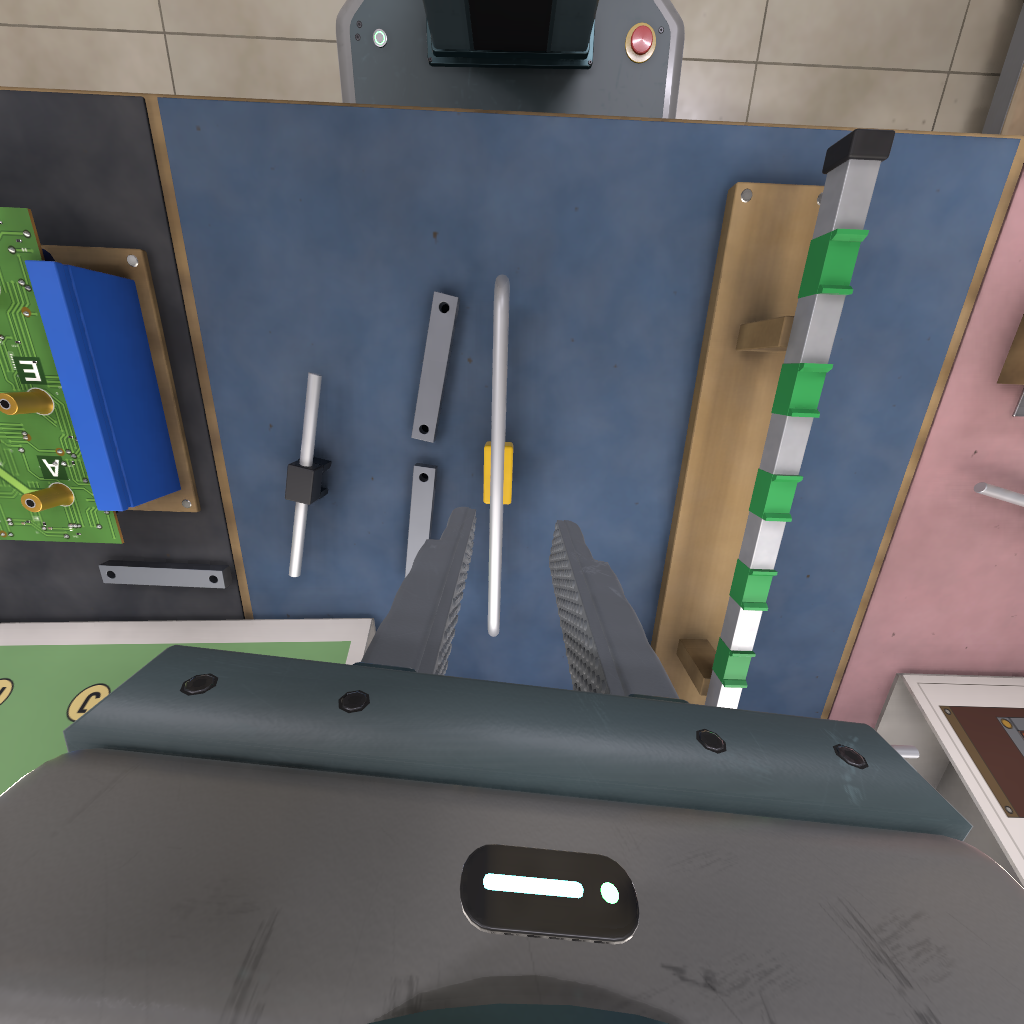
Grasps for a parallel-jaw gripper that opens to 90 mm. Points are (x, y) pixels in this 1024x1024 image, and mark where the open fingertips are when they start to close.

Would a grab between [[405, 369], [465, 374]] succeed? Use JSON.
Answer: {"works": true}

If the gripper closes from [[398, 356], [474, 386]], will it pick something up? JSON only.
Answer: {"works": false, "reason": "blocked"}

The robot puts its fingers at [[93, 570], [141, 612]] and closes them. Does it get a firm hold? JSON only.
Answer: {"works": false, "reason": "slips"}

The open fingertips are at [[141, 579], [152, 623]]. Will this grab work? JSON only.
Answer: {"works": false, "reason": "finger_hits_object"}

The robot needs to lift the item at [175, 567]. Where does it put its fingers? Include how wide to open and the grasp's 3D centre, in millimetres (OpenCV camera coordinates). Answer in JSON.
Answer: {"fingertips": [[165, 550], [174, 591]], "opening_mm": 37, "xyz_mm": [-276, 48, 340]}

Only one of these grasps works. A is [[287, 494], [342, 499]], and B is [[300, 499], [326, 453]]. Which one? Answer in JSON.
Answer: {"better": "A", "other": "too_narrow"}

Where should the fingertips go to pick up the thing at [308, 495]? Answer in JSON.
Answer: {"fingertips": [[284, 469], [341, 483]]}

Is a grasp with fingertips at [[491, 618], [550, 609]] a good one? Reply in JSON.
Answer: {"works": false, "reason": "off_balance"}

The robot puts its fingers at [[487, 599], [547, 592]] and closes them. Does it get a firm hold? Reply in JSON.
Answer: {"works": false, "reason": "off_balance"}

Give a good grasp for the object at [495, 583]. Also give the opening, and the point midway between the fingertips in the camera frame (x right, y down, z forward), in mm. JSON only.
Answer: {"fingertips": [[475, 467], [520, 469]], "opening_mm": 30, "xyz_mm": [-9, -29, 282]}

